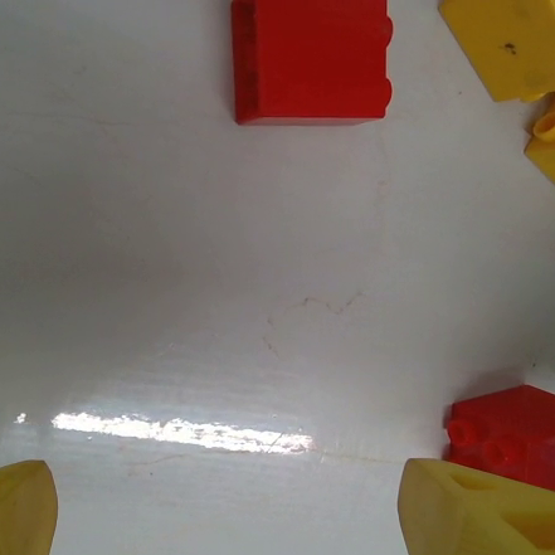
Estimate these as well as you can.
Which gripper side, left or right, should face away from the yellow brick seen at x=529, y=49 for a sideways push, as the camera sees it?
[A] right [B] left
[B] left
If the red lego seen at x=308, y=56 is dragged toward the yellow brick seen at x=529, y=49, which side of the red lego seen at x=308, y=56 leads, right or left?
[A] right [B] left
[A] right
